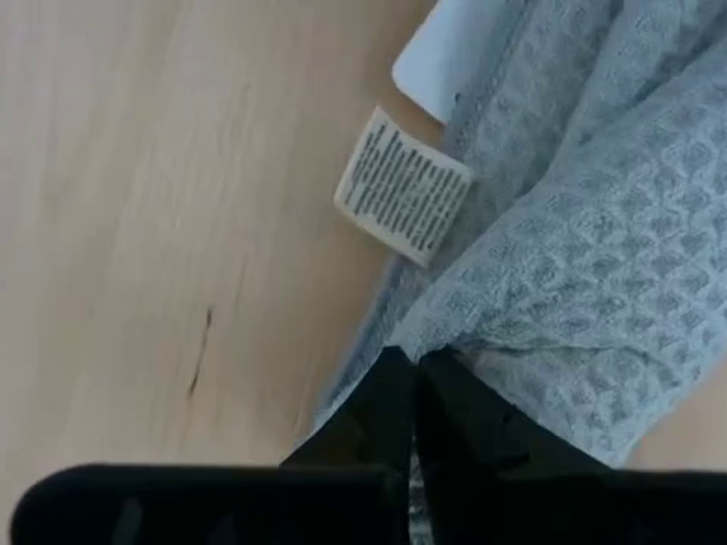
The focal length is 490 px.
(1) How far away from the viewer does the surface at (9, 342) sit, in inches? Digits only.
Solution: 4.4
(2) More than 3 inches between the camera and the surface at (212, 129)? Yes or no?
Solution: yes
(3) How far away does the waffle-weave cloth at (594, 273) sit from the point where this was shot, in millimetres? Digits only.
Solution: 99
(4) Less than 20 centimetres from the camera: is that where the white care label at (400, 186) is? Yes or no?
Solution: yes
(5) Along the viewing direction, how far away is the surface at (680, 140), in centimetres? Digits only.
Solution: 10.0
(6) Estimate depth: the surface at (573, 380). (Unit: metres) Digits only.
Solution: 0.101
